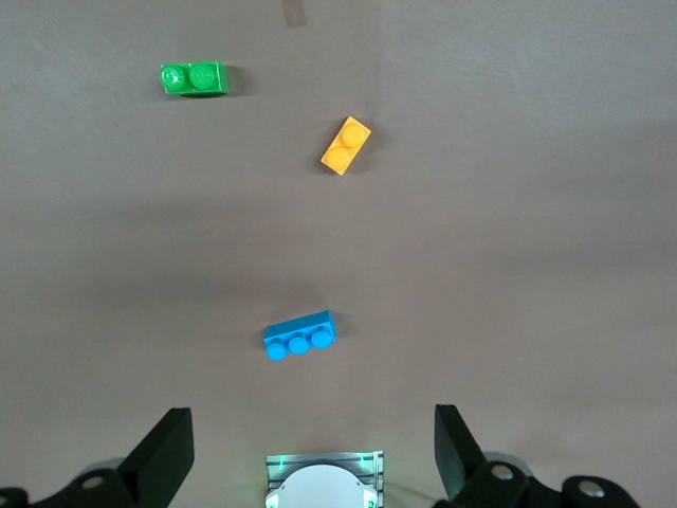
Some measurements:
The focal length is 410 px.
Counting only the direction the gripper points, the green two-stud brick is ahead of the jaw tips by thirty centimetres.
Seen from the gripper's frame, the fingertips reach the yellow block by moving two centimetres right, eighteen centimetres up and thirty-two centimetres forward.
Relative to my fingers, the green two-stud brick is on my left.
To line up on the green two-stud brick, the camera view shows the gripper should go up.
